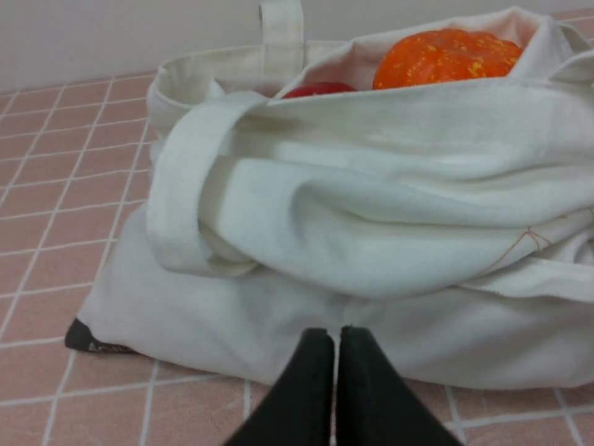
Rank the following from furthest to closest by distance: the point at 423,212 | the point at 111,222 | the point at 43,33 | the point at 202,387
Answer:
the point at 43,33 > the point at 111,222 > the point at 202,387 > the point at 423,212

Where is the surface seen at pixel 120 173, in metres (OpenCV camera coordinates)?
(-0.133, -0.037, 0.432)

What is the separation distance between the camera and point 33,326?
32.1cm

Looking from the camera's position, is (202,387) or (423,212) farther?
(202,387)

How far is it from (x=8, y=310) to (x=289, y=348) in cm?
18.9

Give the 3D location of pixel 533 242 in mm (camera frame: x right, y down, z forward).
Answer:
(84, 7, 196)

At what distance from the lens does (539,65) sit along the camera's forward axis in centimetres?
22.1

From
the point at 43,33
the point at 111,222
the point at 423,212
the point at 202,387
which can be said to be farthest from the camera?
the point at 43,33

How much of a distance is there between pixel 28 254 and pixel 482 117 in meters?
0.301

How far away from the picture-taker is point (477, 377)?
0.234 m

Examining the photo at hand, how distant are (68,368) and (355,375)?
24.5 cm

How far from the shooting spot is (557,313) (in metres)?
0.214

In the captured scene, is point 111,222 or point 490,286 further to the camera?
point 111,222

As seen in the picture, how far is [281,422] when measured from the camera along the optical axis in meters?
0.079

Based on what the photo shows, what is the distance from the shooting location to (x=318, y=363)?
0.097m

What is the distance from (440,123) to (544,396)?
0.143m

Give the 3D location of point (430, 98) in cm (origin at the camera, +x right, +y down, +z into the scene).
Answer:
(4.7, -4.4, 19.5)

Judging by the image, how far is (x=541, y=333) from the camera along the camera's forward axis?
0.218 m

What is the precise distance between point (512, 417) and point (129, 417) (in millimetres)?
178

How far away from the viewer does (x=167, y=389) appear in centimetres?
28.0

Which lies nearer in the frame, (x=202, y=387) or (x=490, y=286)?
(x=490, y=286)

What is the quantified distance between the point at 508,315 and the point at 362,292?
0.064 m

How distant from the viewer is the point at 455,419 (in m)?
0.250
